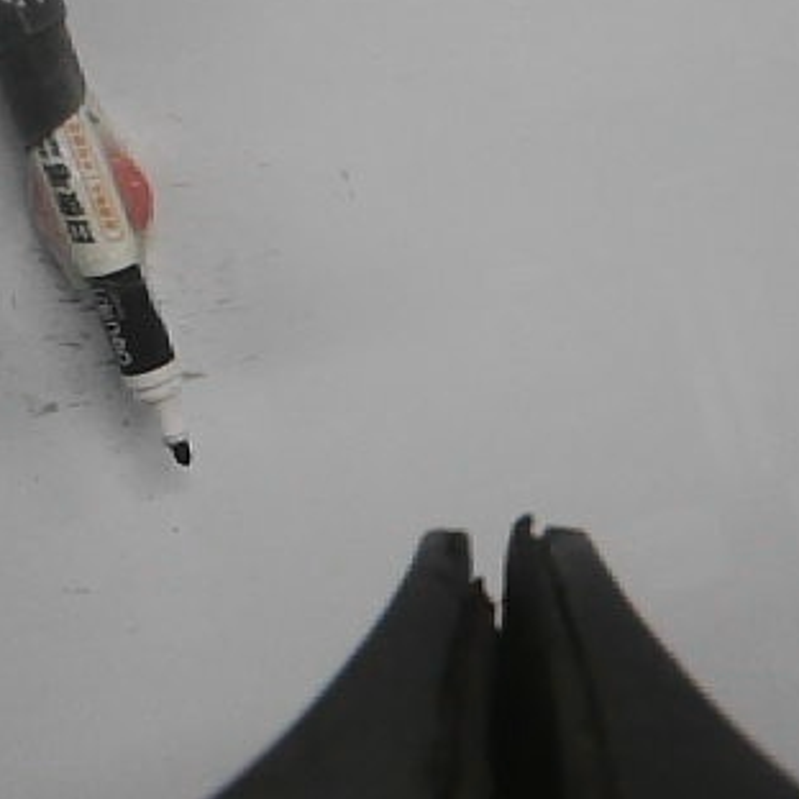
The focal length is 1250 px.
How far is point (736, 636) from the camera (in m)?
0.422
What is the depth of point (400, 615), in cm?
10.6
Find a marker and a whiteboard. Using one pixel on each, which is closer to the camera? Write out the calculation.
Marker: pixel (90, 193), depth ≈ 30.8 cm
Whiteboard: pixel (723, 188), depth ≈ 37.2 cm
Comparison: 30.8 < 37.2
Closer: marker
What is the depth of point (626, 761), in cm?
7.7
